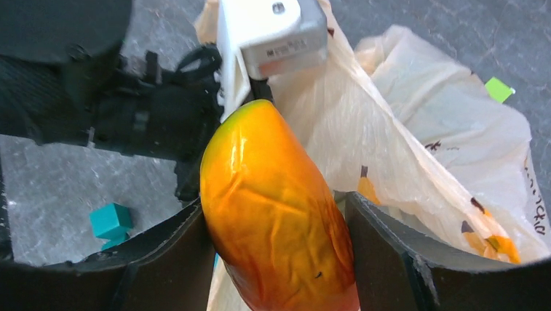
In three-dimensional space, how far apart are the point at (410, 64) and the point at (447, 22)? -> 23.0 centimeters.
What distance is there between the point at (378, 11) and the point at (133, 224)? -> 37.5 centimeters.
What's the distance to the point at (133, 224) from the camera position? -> 31.8 centimeters.
